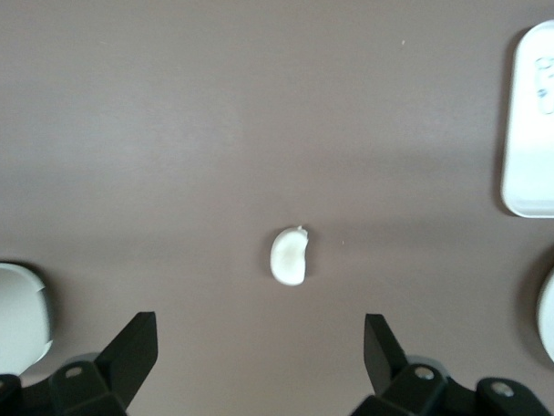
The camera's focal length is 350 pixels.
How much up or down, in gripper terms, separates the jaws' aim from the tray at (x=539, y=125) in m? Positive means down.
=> -0.129
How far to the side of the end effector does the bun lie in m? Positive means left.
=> -0.018
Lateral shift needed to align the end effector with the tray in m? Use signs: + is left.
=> -0.313
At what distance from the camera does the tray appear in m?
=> 0.412
